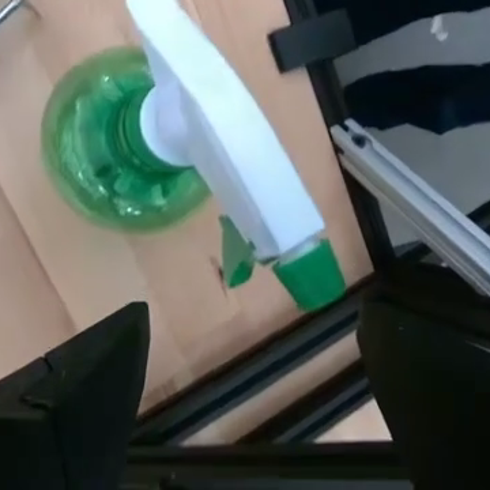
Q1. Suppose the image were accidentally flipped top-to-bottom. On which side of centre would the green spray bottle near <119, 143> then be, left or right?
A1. left

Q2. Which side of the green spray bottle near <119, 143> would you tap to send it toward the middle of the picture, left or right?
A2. left

